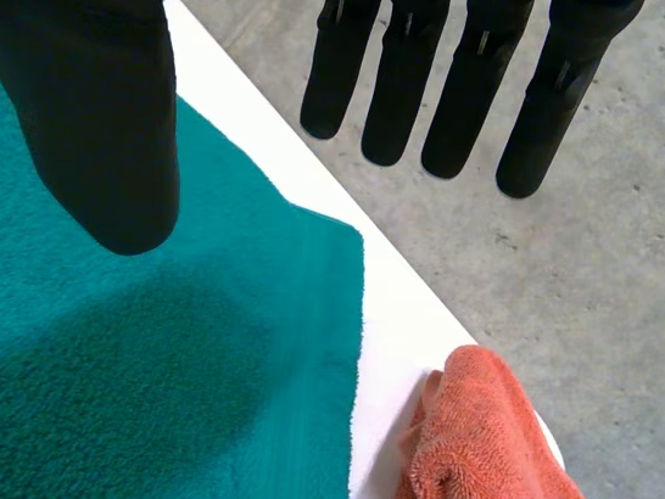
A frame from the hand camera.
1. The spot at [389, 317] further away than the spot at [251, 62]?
No
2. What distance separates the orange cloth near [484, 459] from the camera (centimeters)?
21.3 cm
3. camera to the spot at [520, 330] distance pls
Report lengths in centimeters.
56.5 cm
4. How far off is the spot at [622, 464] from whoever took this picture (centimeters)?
55.9 cm
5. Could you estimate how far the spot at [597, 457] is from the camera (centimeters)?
56.8 cm
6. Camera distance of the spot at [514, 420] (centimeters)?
29.3 cm
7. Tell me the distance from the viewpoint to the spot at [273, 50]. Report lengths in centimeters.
59.1 cm
